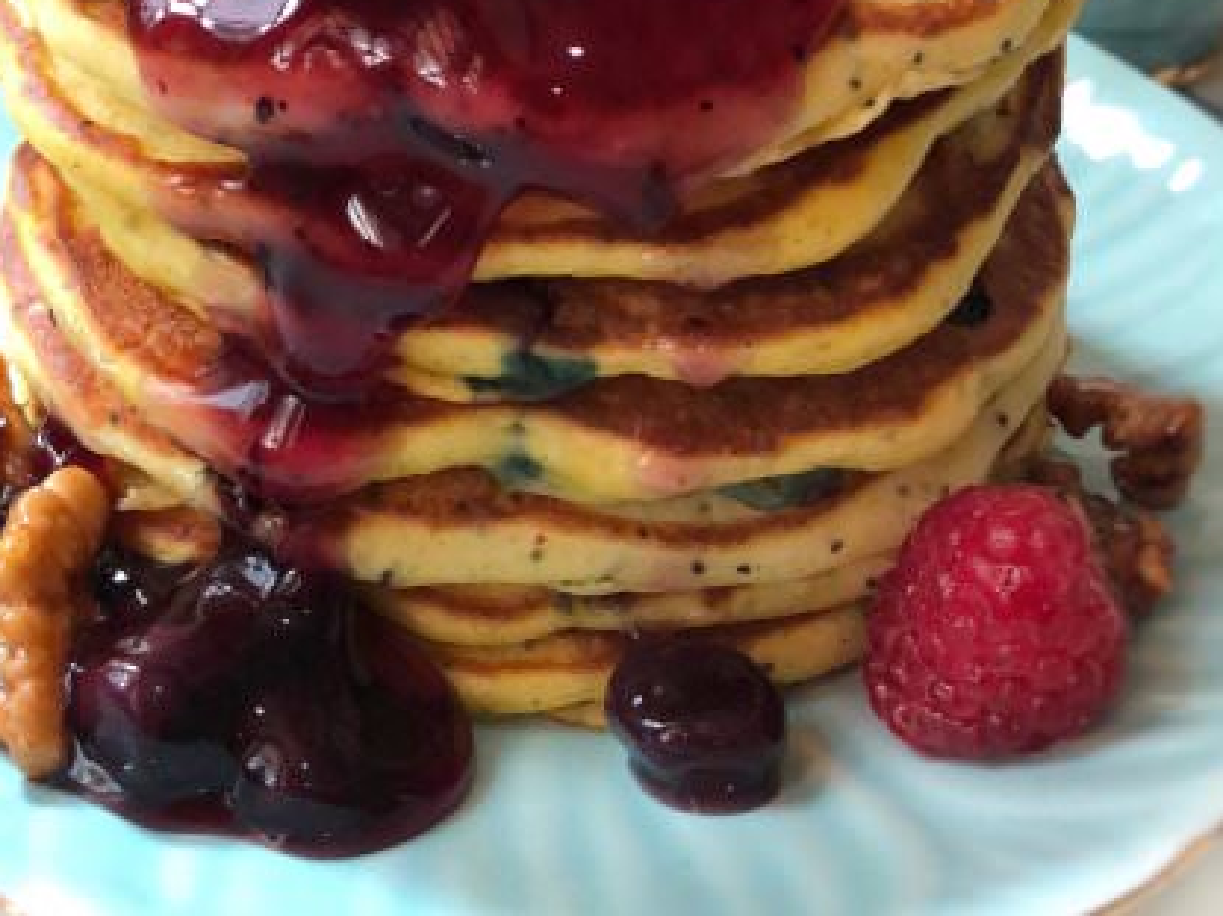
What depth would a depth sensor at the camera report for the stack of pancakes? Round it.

Around 11 in.

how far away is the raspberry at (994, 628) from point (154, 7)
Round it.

They're about 4 in apart.

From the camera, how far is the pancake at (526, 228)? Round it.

Somewhere near 11 in.

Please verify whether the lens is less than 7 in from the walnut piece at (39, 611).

No.

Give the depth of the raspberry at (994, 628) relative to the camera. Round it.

Roughly 12 in from the viewpoint.

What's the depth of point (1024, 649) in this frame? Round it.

12 in, roughly.

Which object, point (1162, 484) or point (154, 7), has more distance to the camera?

That's point (1162, 484).

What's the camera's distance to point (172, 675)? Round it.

12 in, roughly.

